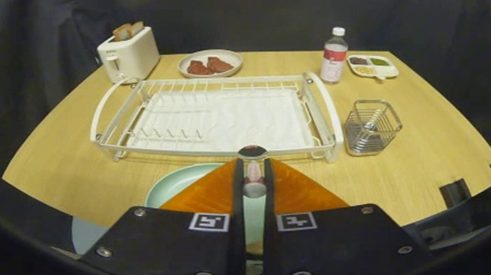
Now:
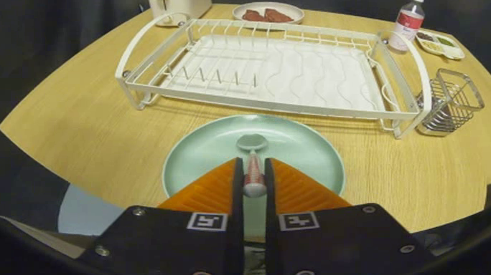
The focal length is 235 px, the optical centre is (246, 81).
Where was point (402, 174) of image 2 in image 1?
[338, 192]
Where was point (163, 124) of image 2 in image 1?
[137, 171]
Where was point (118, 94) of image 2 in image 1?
[94, 150]
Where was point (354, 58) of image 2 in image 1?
[286, 98]
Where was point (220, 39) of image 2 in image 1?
[168, 96]
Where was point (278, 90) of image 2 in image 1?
[221, 136]
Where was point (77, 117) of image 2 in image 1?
[61, 174]
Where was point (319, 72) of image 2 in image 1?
[256, 114]
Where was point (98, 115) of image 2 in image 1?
[79, 171]
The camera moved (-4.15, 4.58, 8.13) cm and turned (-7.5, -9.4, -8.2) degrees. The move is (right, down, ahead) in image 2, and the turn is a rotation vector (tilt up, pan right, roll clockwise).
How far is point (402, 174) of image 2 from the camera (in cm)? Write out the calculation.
In image 1: (338, 192)
Lens distortion: too large to triangulate
Depth by eye: about 26.4 cm
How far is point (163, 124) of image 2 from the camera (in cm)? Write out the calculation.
In image 1: (137, 171)
Lens distortion: too large to triangulate
Depth by eye: about 35.3 cm
